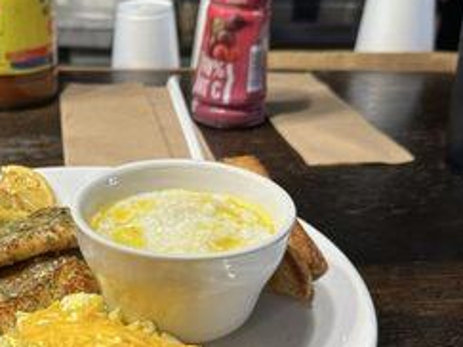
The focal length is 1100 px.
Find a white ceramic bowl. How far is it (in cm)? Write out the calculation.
Pixel: (183, 277)
Edge pixels: (77, 227), (275, 269)
Span in pixels = √((275 - 77)² + (269 - 227)²) = 202 px
True span ≈ 9.3 cm
Depth = focal length · true span / span in pixels = 1100 · 9.3 / 202 = 50.6 cm
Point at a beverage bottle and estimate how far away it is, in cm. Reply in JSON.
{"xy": [239, 8], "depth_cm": 79.6}
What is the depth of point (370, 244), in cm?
65.2
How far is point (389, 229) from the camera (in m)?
0.672
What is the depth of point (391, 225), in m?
0.678
